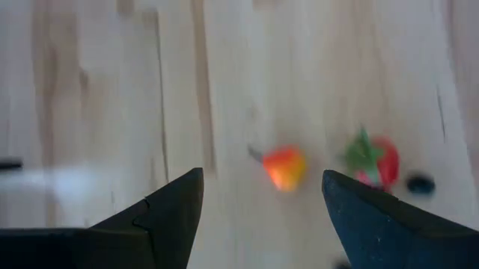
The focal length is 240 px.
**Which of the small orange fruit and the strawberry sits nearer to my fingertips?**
the small orange fruit

